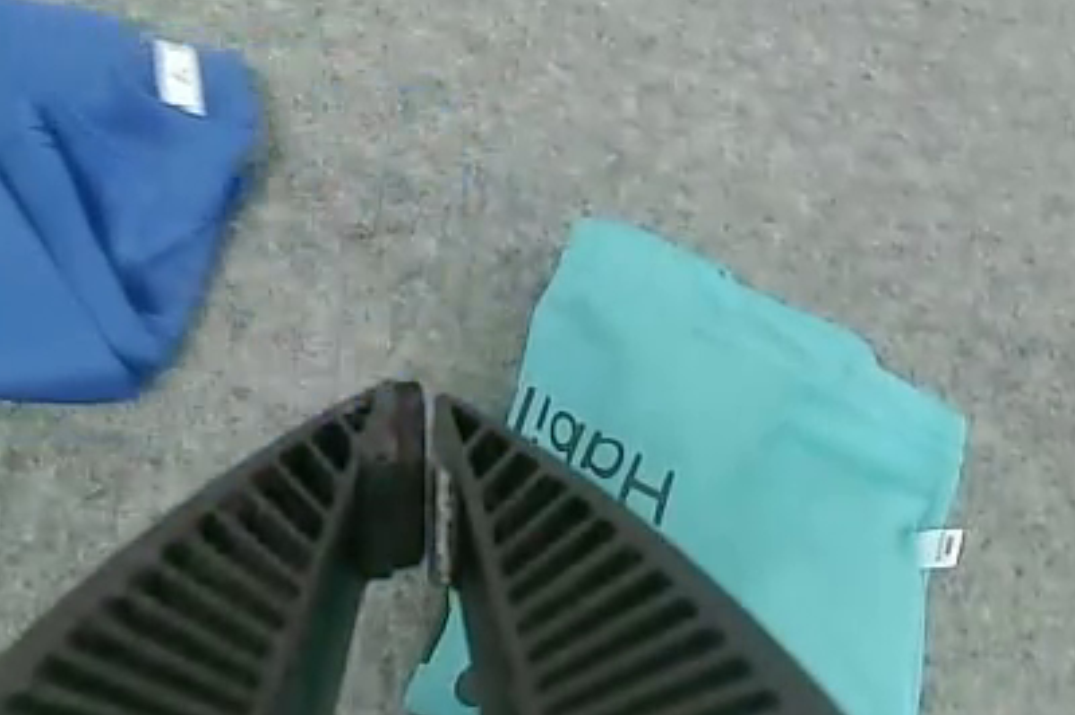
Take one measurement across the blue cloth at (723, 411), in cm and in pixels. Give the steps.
Physical size ≈ 15.4 cm
Edges: (559, 265), (925, 590)
Size in the image = sqrt((925 - 559)^2 + (590 - 265)^2) = 489 px
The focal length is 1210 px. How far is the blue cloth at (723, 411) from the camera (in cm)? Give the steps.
Depth = focal length * physical size / size in the image = 1210 * 15.4 / 489 = 38.1 cm
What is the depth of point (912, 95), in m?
0.535
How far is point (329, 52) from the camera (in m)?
0.427
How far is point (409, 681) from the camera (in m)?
0.345
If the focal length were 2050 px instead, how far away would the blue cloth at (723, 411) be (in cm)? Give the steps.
Depth = focal length * physical size / size in the image = 2050 * 15.4 / 489 = 64.6 cm
